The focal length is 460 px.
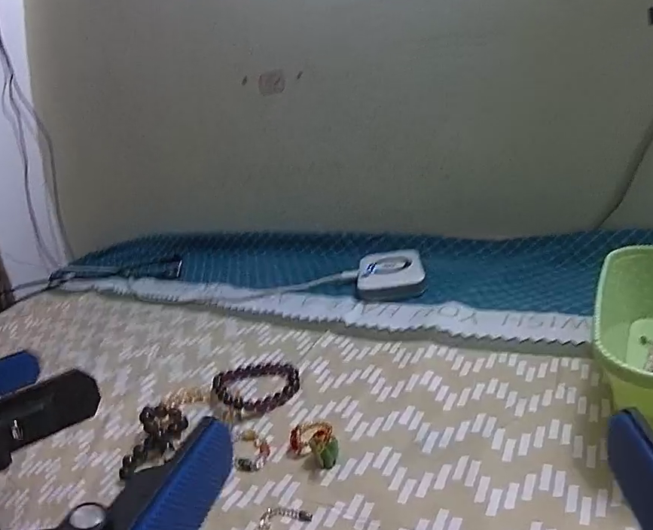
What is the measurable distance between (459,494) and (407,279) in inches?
9.11

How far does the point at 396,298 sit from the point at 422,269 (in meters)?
0.057

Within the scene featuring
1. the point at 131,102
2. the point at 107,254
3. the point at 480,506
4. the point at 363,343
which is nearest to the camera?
the point at 480,506

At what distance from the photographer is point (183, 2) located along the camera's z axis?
0.521 m

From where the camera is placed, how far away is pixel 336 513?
0.618ft

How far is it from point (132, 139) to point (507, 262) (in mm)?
556

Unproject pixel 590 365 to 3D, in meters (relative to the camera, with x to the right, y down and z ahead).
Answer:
(0.159, 0.061, 0.243)

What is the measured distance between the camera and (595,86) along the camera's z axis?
36.1cm

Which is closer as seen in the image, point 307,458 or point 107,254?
point 307,458

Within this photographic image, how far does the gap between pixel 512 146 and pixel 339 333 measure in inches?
9.97

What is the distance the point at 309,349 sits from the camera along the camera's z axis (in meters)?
0.332

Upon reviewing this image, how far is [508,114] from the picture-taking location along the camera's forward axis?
41.1cm

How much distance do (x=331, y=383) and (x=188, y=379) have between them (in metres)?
0.112

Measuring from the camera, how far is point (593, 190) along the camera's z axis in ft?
1.307

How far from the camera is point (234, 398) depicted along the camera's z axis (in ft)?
0.905

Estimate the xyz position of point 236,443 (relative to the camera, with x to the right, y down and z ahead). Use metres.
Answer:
(-0.055, 0.100, 0.250)

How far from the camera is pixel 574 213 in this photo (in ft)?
1.364

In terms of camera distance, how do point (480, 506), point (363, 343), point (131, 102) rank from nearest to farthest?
point (480, 506), point (363, 343), point (131, 102)

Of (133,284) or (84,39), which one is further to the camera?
(84,39)

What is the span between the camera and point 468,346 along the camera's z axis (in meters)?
0.294

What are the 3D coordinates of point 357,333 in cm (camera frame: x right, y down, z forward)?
(2.3, 5.1, 34.2)

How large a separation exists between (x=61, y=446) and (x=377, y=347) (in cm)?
24.1

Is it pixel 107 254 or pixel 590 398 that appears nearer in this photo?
pixel 590 398
